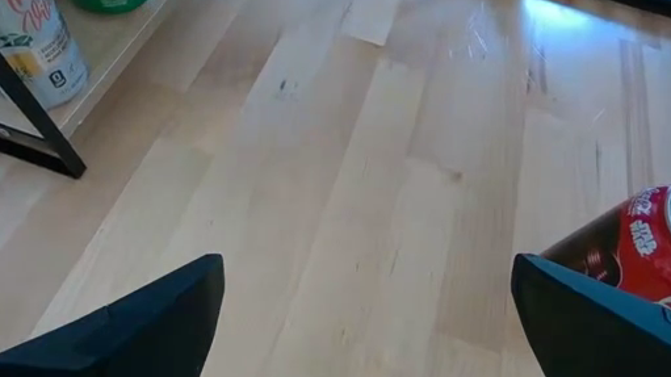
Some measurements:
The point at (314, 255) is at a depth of 295 millimeters.
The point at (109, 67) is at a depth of 293 millimeters.
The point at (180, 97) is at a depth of 345 millimeters.
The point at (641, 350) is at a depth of 67 millimeters.
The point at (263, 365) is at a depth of 256 millimeters.
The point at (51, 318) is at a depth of 251 millimeters.
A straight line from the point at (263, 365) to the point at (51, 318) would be 132 millimeters long.
